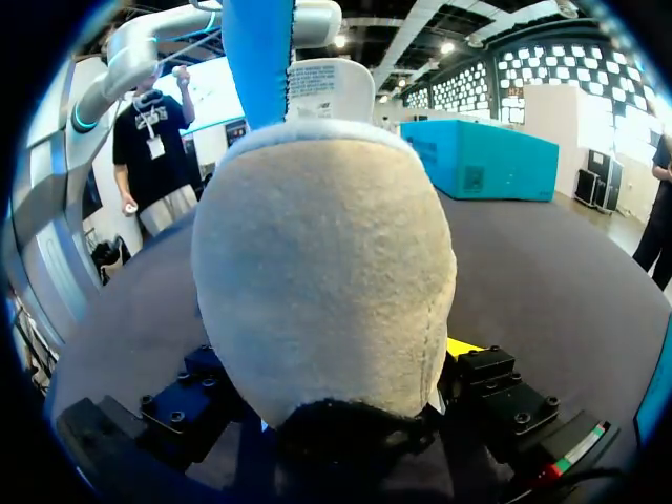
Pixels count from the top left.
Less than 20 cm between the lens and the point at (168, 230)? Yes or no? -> no
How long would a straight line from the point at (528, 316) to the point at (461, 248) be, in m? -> 0.108
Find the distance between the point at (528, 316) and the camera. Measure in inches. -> 5.0
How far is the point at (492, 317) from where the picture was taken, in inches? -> 5.3
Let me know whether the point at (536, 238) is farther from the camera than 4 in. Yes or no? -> yes
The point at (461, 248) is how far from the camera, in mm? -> 216
